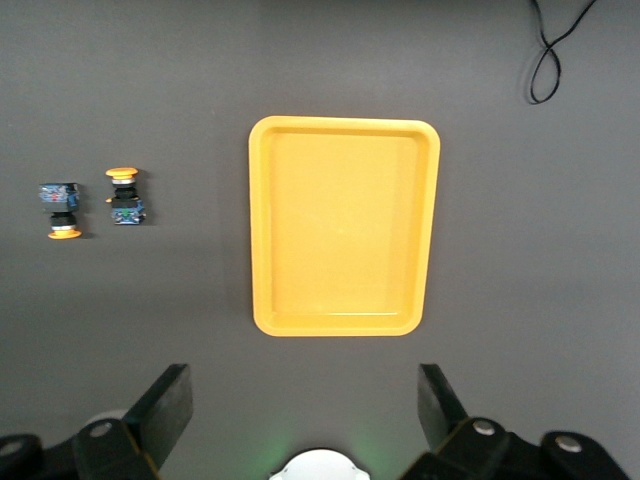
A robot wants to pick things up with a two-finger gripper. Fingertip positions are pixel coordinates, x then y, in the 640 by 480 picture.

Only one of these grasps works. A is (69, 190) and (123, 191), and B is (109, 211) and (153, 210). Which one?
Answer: B

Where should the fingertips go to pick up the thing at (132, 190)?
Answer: [[108, 196], [149, 195]]

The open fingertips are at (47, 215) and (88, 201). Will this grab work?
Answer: Yes

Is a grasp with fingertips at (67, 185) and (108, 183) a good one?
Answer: No

